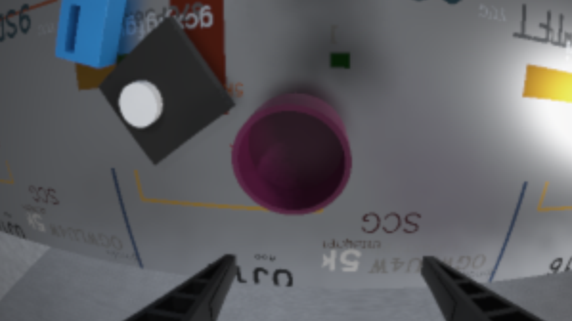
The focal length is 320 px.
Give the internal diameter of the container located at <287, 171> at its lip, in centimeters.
7.3
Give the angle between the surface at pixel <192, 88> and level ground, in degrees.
0
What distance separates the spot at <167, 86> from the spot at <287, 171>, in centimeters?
11.4
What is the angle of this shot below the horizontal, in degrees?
66
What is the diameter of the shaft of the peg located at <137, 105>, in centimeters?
3.5
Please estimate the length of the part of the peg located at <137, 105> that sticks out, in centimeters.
0.9
